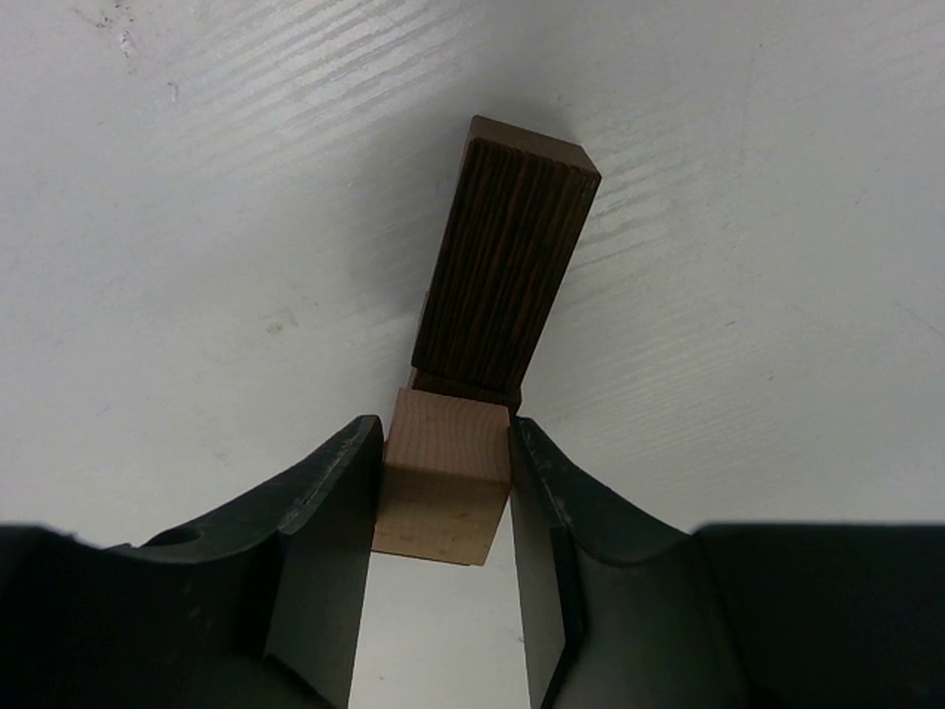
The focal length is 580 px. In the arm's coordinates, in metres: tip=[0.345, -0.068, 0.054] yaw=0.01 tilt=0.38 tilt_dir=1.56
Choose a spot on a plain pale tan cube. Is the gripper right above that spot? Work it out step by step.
Plain pale tan cube: pixel (448, 473)
Going straight down, the gripper lands at: (445, 429)
Offset right in the picture: about 0.001 m
Offset up in the picture: about 0.001 m
Picture right, in the arm's axes = (cos(yaw), sin(yaw)) = (cos(0.01), sin(0.01)) = (1.000, 0.010)
Picture up, in the arm's axes = (-sin(yaw), cos(yaw)) = (-0.010, 1.000)
Move = offset right * picture right + offset up * picture up = 0.001 * (1.000, 0.010) + 0.001 * (-0.010, 1.000) = (0.001, 0.001) m
Target = tip + move = (0.345, -0.068) + (0.001, 0.001) = (0.346, -0.067) m
Length of the move = sqrt(0.001^2 + 0.001^2) = 0.001 m
Lined up (within 0.02 m)? 0.001 < 0.02, so yes
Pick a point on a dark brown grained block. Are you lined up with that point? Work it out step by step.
Dark brown grained block: pixel (526, 188)
Going straight down, the gripper lands at: (445, 429)
Offset right in the picture: about 0.019 m
Offset up in the picture: about 0.060 m
Picture right, in the arm's axes = (cos(yaw), sin(yaw)) = (cos(0.01), sin(0.01)) = (1.000, 0.010)
Picture up, in the arm's axes = (-sin(yaw), cos(yaw)) = (-0.010, 1.000)
Move = offset right * picture right + offset up * picture up = 0.019 * (1.000, 0.010) + 0.060 * (-0.010, 1.000) = (0.018, 0.060) m
Target = tip + move = (0.345, -0.068) + (0.018, 0.060) = (0.363, -0.008) m
Length of the move = sqrt(0.018^2 + 0.060^2) = 0.063 m
Lined up (within 0.02 m)? 0.063 >= 0.02, so no
